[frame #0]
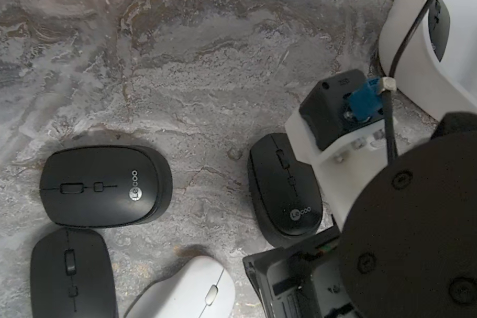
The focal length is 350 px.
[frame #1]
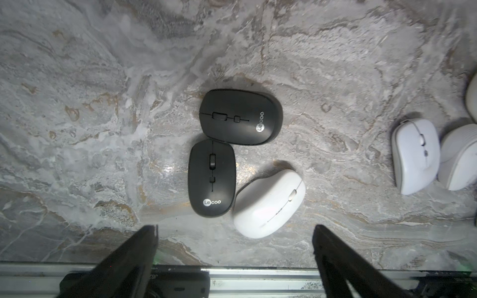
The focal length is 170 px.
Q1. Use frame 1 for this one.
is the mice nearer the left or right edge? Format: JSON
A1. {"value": "right"}

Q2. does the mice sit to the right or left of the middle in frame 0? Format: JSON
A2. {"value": "left"}

